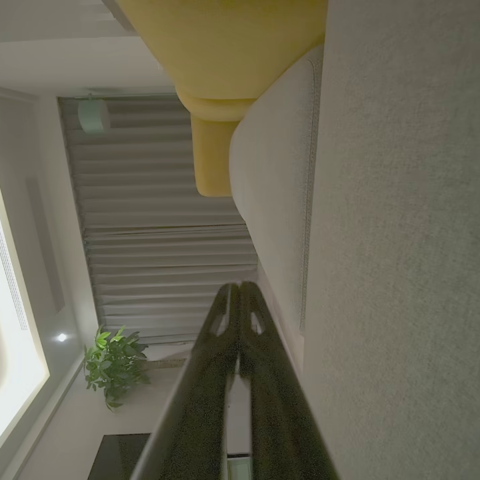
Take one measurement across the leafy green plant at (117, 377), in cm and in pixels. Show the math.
Physical size: about 72.5 cm
Opposite edges: (114, 335), (119, 405)
Size in the image = sqrt((119 - 114)^2 + (405 - 335)^2) = 70 px
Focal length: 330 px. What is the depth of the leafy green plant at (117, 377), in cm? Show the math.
Distance = focal length * physical size / size in the image = 330 * 72.5 / 70 = 341.8 cm
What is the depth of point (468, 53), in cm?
13.9
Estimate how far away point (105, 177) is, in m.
3.642
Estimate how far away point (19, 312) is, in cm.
300.0
